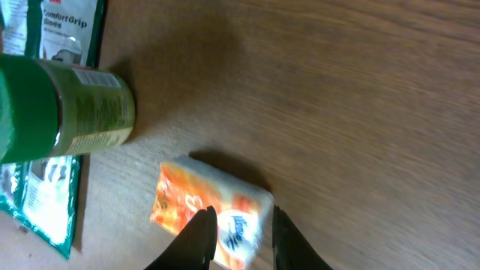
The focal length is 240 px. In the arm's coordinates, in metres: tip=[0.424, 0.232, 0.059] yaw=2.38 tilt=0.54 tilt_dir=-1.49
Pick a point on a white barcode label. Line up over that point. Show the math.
White barcode label: pixel (92, 78)
Going straight down, the gripper lands at: (280, 181)
Gap right in the image ≈ -0.126 m
Gap up in the image ≈ 0.068 m
Image right, in the arm's axes = (cos(yaw), sin(yaw)) = (cos(2.38), sin(2.38)) = (-0.724, 0.690)
Image up, in the arm's axes = (-sin(yaw), cos(yaw)) = (-0.690, -0.724)
Move = gap right * image right + gap up * image up = -0.126 * (-0.724, 0.690) + 0.068 * (-0.690, -0.724) = (0.044, -0.136) m
Target = tip + move = (0.424, 0.232) + (0.044, -0.136) = (0.468, 0.096) m
Length of the move = sqrt(0.044^2 + (-0.136)^2) = 0.143 m
Lined up before moving (within 0.02 m)? 0.143 >= 0.02, so no
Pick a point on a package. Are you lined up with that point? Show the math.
Package: pixel (196, 187)
Going straight down, the gripper lands at: (280, 181)
Gap right in the image ≈ -0.045 m
Gap up in the image ≈ -0.002 m
Image right, in the arm's axes = (cos(yaw), sin(yaw)) = (cos(2.38), sin(2.38)) = (-0.724, 0.690)
Image up, in the arm's axes = (-sin(yaw), cos(yaw)) = (-0.690, -0.724)
Move = gap right * image right + gap up * image up = -0.045 * (-0.724, 0.690) + (-0.002) * (-0.690, -0.724) = (0.034, -0.030) m
Target = tip + move = (0.424, 0.232) + (0.034, -0.030) = (0.458, 0.202) m
Length of the move = sqrt(0.034^2 + (-0.030)^2) = 0.045 m
Lined up (within 0.02 m)? 0.045 >= 0.02, so no
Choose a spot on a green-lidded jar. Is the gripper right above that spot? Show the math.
Green-lidded jar: pixel (67, 105)
Going straight down, the gripper lands at: (280, 181)
Gap right in the image ≈ -0.118 m
Gap up in the image ≈ 0.048 m
Image right, in the arm's axes = (cos(yaw), sin(yaw)) = (cos(2.38), sin(2.38)) = (-0.724, 0.690)
Image up, in the arm's axes = (-sin(yaw), cos(yaw)) = (-0.690, -0.724)
Move = gap right * image right + gap up * image up = -0.118 * (-0.724, 0.690) + 0.048 * (-0.690, -0.724) = (0.052, -0.116) m
Target = tip + move = (0.424, 0.232) + (0.052, -0.116) = (0.476, 0.116) m
Length of the move = sqrt(0.052^2 + (-0.116)^2) = 0.127 m
Lined up (within 0.02 m)? 0.127 >= 0.02, so no
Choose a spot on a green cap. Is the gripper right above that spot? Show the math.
Green cap: pixel (28, 105)
Going straight down, the gripper lands at: (280, 181)
Gap right in the image ≈ -0.120 m
Gap up in the image ≈ 0.047 m
Image right, in the arm's axes = (cos(yaw), sin(yaw)) = (cos(2.38), sin(2.38)) = (-0.724, 0.690)
Image up, in the arm's axes = (-sin(yaw), cos(yaw)) = (-0.690, -0.724)
Move = gap right * image right + gap up * image up = -0.120 * (-0.724, 0.690) + 0.047 * (-0.690, -0.724) = (0.054, -0.117) m
Target = tip + move = (0.424, 0.232) + (0.054, -0.117) = (0.478, 0.115) m
Length of the move = sqrt(0.054^2 + (-0.117)^2) = 0.129 m
Lined up (within 0.02 m)? 0.129 >= 0.02, so no
